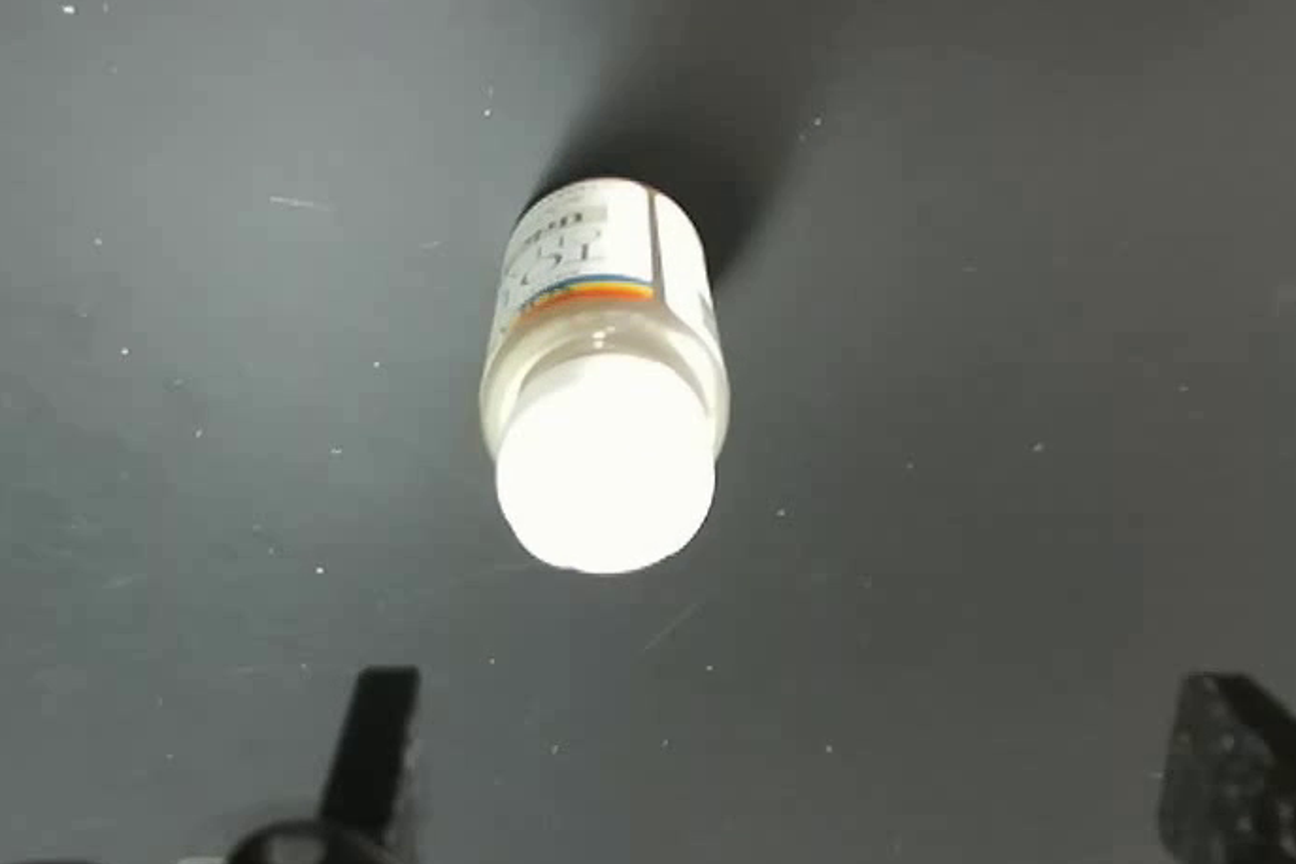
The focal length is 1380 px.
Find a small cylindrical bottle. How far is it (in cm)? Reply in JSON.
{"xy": [602, 376], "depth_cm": 25.5}
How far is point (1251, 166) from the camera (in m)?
0.330
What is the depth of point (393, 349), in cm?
36.4
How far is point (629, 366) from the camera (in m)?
0.256
